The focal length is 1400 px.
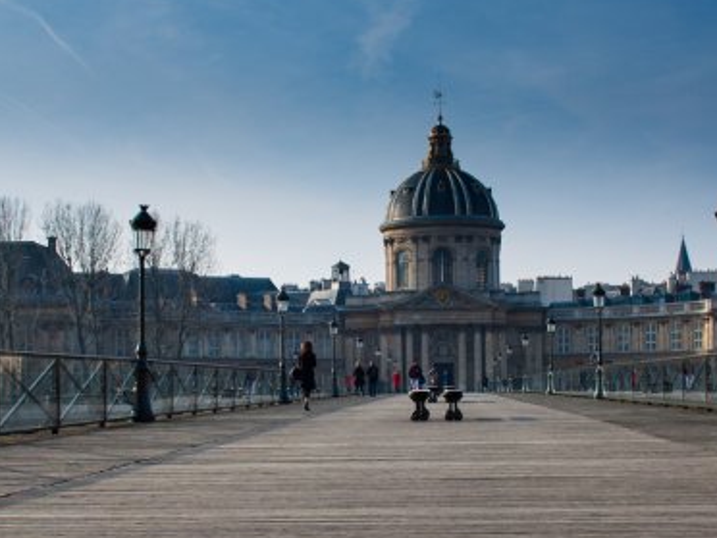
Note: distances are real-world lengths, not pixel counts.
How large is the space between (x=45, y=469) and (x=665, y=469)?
5367 mm

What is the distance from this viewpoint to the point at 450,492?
9.70 meters

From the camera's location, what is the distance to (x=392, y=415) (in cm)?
2803

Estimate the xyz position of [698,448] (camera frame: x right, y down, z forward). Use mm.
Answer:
(3467, 1829, 14178)

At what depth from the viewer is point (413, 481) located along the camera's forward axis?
420 inches

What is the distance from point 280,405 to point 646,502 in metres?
30.2

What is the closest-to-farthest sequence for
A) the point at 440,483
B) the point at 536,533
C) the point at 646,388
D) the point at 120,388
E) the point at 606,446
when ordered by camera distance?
the point at 536,533
the point at 440,483
the point at 606,446
the point at 120,388
the point at 646,388

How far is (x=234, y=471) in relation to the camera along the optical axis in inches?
474

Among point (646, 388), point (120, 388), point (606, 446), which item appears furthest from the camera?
point (646, 388)

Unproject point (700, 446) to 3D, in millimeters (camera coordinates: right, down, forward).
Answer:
(3575, 1854, 14533)

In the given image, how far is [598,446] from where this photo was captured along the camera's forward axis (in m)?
14.9

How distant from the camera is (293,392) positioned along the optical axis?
49.4m

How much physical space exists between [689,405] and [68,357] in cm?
1339

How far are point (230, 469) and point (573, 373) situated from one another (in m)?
44.1

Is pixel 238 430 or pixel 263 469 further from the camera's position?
pixel 238 430

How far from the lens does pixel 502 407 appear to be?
33900 millimetres

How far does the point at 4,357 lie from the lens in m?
18.0

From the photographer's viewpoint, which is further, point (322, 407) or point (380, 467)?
point (322, 407)

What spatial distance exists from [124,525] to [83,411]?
535 inches

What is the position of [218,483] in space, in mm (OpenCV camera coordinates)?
(-1071, 1643, 10848)

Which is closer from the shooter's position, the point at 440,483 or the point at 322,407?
the point at 440,483

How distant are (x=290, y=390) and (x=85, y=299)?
31.9 m

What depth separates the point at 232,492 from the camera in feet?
32.8
